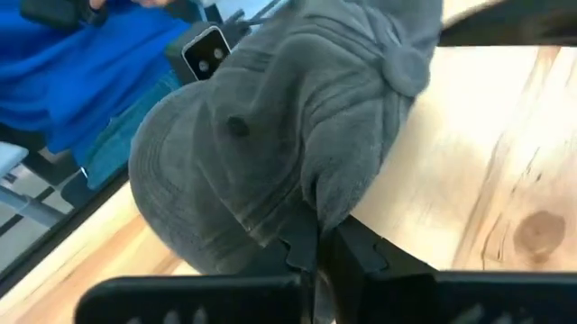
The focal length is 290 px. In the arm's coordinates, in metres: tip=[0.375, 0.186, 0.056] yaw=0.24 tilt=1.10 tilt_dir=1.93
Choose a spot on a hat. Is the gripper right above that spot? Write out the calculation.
Hat: at (270, 135)
Going straight down, the gripper lands at: (321, 211)
Error right in the image ≈ -0.013 m
Error up in the image ≈ 0.019 m
Image right, in the arm's axes = (cos(yaw), sin(yaw)) = (cos(0.24), sin(0.24)) = (0.971, 0.238)
Image up, in the arm's axes = (-sin(yaw), cos(yaw)) = (-0.238, 0.971)
Move = error right × image right + error up × image up = -0.013 × (0.971, 0.238) + 0.019 × (-0.238, 0.971) = (-0.017, 0.015) m
Target = tip + move = (0.375, 0.186) + (-0.017, 0.015) = (0.358, 0.201) m
Length of the move = √((-0.017)² + 0.015²) = 0.023 m
Lined up (within 0.02 m)? 0.023 ≥ 0.02, so no
